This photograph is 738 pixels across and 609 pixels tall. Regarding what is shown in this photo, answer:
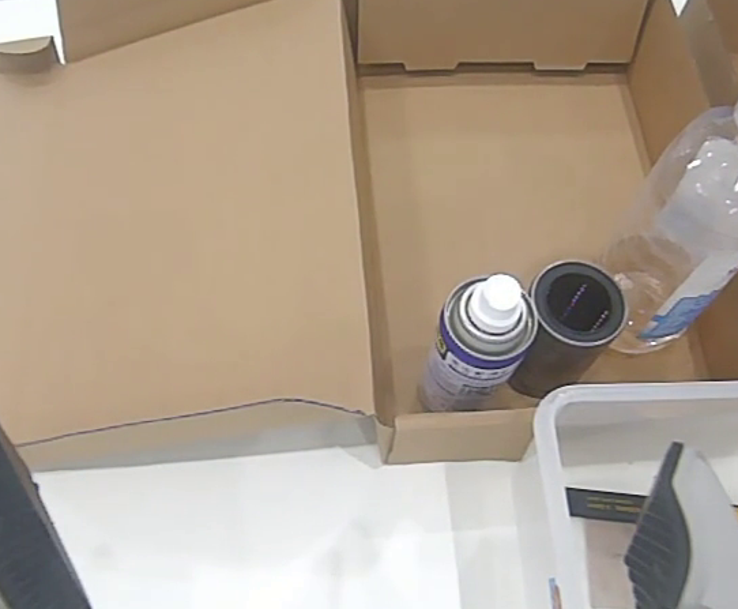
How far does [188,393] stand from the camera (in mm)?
333

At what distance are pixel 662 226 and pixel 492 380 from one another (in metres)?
0.106

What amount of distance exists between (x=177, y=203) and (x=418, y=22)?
8.54 inches

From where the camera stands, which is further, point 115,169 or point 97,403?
point 115,169

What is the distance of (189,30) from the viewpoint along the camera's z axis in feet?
1.548

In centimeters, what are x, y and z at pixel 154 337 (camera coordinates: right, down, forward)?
(-11.8, 1.8, 35.5)

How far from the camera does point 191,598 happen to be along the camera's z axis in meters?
0.322

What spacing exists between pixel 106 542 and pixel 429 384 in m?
0.197

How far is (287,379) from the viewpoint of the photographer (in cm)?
32.5

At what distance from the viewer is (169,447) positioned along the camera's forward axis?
32.3 centimetres

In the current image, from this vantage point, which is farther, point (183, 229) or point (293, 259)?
point (183, 229)

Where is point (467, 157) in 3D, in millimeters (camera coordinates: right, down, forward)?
(68, -100, 475)

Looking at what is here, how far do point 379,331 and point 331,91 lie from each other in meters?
0.148

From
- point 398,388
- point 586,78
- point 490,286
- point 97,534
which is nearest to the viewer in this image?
point 490,286

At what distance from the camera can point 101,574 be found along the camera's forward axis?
1.066ft

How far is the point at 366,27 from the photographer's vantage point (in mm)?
482

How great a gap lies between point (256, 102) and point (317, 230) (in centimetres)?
11.0

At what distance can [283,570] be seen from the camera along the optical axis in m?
0.332

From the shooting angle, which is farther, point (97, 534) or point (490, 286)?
point (97, 534)

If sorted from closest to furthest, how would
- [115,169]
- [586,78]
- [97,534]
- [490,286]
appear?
[490,286] → [97,534] → [115,169] → [586,78]

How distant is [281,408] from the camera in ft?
0.957

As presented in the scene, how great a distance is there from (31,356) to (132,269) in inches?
3.03

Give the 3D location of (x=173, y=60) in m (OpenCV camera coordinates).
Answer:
(-0.132, -0.164, 0.461)
